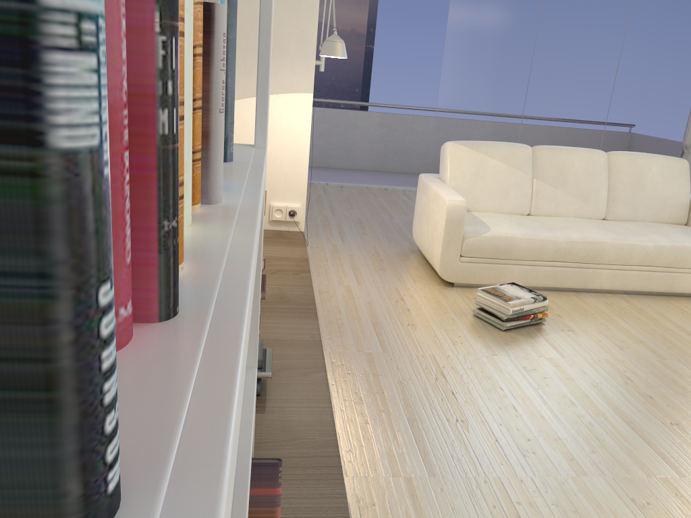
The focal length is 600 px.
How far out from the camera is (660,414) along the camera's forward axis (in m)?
2.48

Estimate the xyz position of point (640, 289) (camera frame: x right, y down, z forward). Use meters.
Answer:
(1.93, 0.20, 3.92)

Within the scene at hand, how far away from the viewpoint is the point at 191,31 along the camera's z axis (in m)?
0.51

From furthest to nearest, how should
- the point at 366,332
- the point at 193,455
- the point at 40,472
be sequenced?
the point at 366,332
the point at 193,455
the point at 40,472

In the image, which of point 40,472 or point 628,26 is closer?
point 40,472

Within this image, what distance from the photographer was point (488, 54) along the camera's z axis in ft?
21.1

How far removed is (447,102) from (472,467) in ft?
17.0

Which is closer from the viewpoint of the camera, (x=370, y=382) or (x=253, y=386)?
(x=253, y=386)

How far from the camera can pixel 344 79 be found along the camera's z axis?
12.9 metres

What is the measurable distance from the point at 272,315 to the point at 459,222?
147 cm

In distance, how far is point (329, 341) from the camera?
288cm

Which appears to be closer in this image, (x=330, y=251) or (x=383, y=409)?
(x=383, y=409)

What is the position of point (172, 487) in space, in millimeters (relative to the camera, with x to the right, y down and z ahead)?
(-65, 85, 224)

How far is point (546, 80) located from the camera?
6600mm

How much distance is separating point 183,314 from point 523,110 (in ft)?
22.5

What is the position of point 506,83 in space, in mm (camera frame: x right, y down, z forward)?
(1765, -1928, 6565)

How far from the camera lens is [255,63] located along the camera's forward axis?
3.77 meters

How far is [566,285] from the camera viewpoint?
12.6ft

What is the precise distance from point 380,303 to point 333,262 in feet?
2.41

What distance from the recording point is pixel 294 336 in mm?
2525

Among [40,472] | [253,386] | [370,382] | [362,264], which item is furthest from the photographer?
[362,264]

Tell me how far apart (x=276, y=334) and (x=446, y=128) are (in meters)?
4.71

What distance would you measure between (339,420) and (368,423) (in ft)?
0.36
